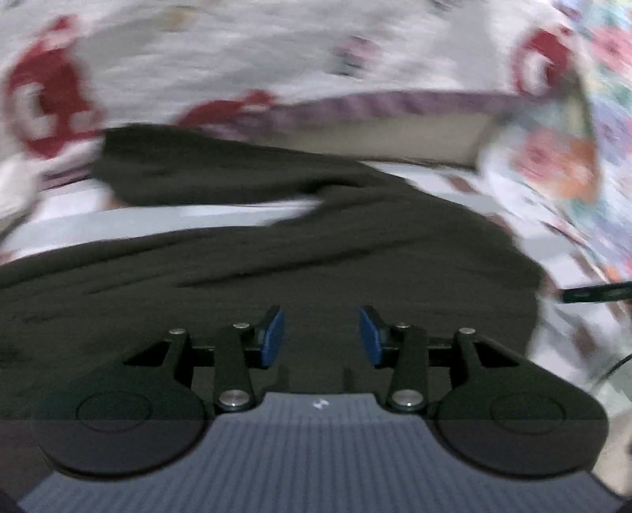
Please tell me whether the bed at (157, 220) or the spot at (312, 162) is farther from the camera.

The spot at (312, 162)

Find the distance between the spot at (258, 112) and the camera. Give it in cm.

Around 40.3 cm

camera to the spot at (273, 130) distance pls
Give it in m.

Around 0.430 m

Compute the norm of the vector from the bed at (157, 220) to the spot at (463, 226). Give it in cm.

Around 42.6 cm

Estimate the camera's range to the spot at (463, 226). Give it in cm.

Around 38.7 cm

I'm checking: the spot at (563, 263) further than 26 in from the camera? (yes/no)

No

